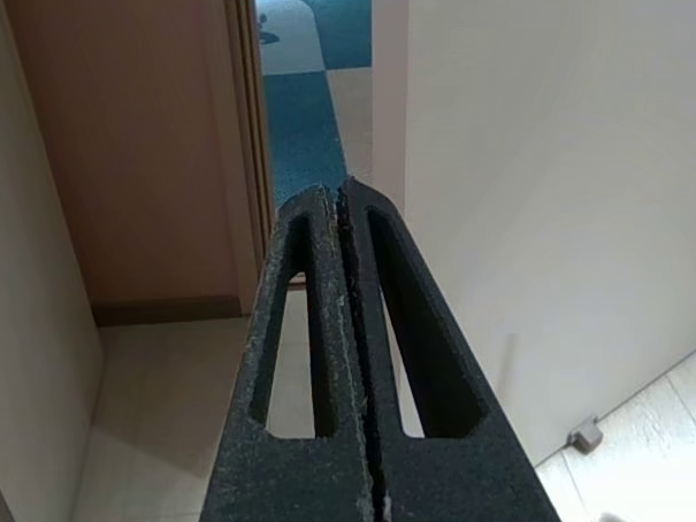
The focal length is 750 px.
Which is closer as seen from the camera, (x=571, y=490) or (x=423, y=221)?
(x=423, y=221)

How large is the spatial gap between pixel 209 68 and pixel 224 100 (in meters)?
0.051

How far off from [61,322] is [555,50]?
0.722 m

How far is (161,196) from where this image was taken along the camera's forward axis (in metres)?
1.141

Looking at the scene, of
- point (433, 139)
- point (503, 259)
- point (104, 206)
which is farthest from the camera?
point (104, 206)

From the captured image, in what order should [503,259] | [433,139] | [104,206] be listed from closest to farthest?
[433,139] → [503,259] → [104,206]

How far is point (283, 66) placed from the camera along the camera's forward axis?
2121mm

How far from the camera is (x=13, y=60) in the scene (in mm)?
901

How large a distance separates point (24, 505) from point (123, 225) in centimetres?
48.2

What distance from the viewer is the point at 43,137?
1.049 metres

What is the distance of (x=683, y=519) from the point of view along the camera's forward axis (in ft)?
3.174

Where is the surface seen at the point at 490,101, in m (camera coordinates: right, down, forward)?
(0.110, -0.127, 0.610)

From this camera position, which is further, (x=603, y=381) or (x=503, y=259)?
(x=603, y=381)

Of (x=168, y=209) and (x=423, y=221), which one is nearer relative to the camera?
(x=423, y=221)

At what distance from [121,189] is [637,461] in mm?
819

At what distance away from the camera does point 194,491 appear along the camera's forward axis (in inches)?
39.19

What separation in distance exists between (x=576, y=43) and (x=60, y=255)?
0.733m

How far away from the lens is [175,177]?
1122 mm

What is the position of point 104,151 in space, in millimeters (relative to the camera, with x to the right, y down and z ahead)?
(-366, -163, 1079)

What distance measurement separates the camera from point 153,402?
3.702ft

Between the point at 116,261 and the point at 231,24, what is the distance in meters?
0.451

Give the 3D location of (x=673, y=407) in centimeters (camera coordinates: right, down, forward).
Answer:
(44.3, 20.2, 109.7)

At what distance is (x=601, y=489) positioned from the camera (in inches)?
39.22
